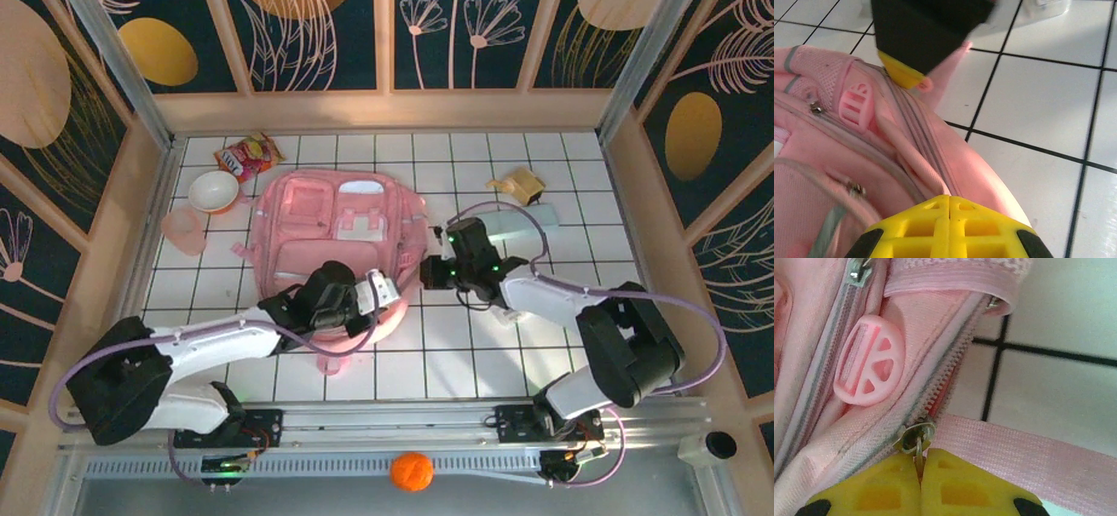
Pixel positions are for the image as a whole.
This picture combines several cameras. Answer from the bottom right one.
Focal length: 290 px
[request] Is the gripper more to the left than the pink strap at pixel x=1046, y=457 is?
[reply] Yes.
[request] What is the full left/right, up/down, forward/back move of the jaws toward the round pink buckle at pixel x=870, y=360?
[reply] 0.016m left, 0.031m up and 0.015m forward in the gripper frame.
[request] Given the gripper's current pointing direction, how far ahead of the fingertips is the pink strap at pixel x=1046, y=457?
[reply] The pink strap at pixel x=1046, y=457 is 0.017m ahead.
